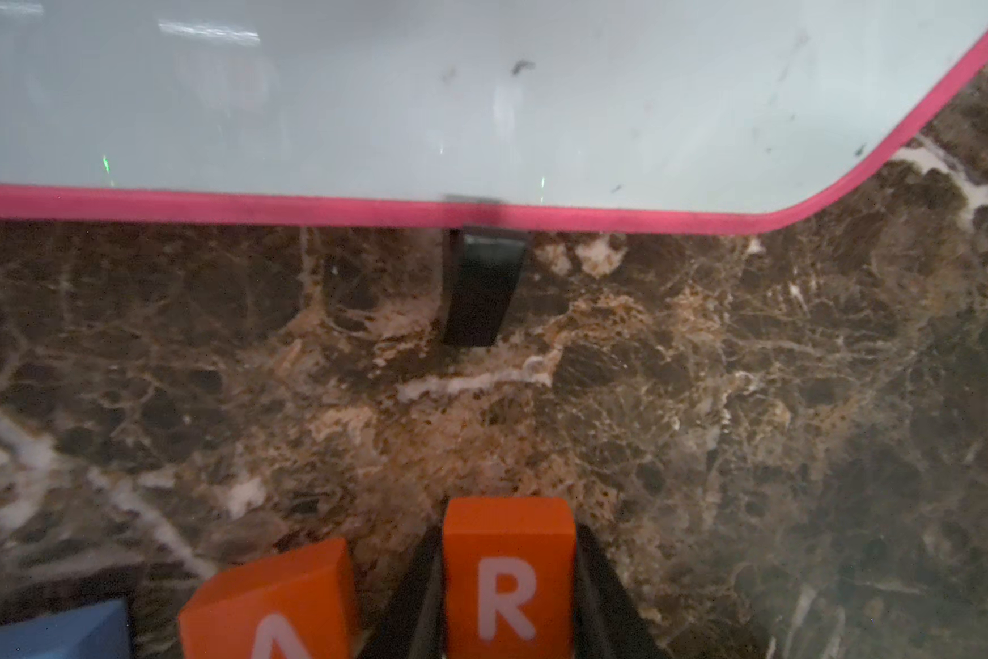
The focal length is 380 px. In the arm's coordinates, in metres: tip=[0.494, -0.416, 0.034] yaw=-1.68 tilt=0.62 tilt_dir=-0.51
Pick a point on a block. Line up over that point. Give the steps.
Block: at (507, 540)
Spot straight below the gripper: (507, 546)
Offset right in the picture ~ -0.004 m
Offset up in the picture ~ 0.007 m
Picture right, in the arm's axes = (cos(yaw), sin(yaw)) = (cos(-1.68), sin(-1.68)) = (-0.109, -0.994)
Picture up, in the arm's axes = (-sin(yaw), cos(yaw)) = (0.994, -0.109)
Move = offset right * picture right + offset up * picture up = -0.004 * (-0.109, -0.994) + 0.007 * (0.994, -0.109) = (0.007, 0.003) m
Target = tip + move = (0.494, -0.416) + (0.007, 0.003) = (0.501, -0.413) m
Length of the move = sqrt(0.007**2 + 0.003**2) = 0.008 m
Lined up before moving (within 0.02 m)? 0.008 < 0.02, so yes
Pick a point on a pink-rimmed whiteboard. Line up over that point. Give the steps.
Pink-rimmed whiteboard: at (685, 117)
Spot straight below the gripper: (507, 546)
Offset right in the picture ~ 0.028 m
Offset up in the picture ~ 0.089 m
Picture right, in the arm's axes = (cos(yaw), sin(yaw)) = (cos(-1.68), sin(-1.68)) = (-0.109, -0.994)
Picture up, in the arm's axes = (-sin(yaw), cos(yaw)) = (0.994, -0.109)
Move = offset right * picture right + offset up * picture up = 0.028 * (-0.109, -0.994) + 0.089 * (0.994, -0.109) = (0.085, -0.038) m
Target = tip + move = (0.494, -0.416) + (0.085, -0.038) = (0.579, -0.454) m
Length of the move = sqrt(0.085**2 + (-0.038)**2) = 0.093 m
Lined up before moving (within 0.02 m)? 0.093 >= 0.02, so no
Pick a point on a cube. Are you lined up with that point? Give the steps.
Cube: at (72, 646)
Spot straight below the gripper: (507, 546)
Offset right in the picture ~ -0.084 m
Offset up in the picture ~ -0.006 m
Picture right, in the arm's axes = (cos(yaw), sin(yaw)) = (cos(-1.68), sin(-1.68)) = (-0.109, -0.994)
Picture up, in the arm's axes = (-sin(yaw), cos(yaw)) = (0.994, -0.109)
Move = offset right * picture right + offset up * picture up = -0.084 * (-0.109, -0.994) + (-0.006) * (0.994, -0.109) = (0.003, 0.084) m
Target = tip + move = (0.494, -0.416) + (0.003, 0.084) = (0.497, -0.332) m
Length of the move = sqrt(0.003**2 + 0.084**2) = 0.084 m
Lined up (within 0.02 m)? 0.084 >= 0.02, so no
